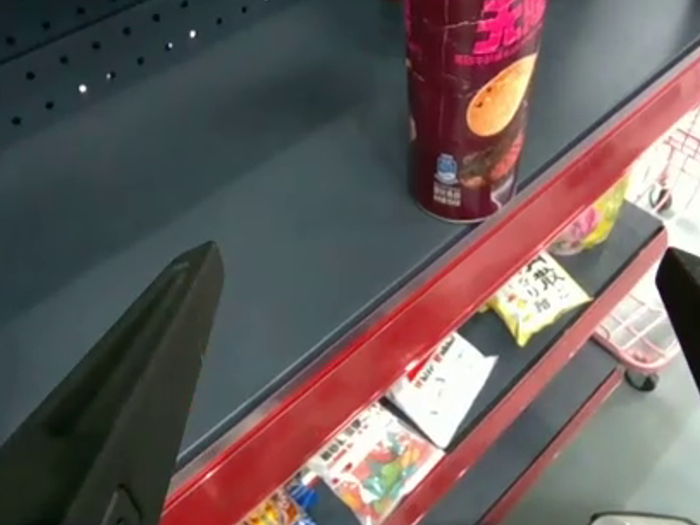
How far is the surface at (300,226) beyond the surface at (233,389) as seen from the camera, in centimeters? Approximately 6.5 centimetres.
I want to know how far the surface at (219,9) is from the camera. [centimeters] Roughly 48.3 centimetres.
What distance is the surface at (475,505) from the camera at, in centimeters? That's 100.2 centimetres.
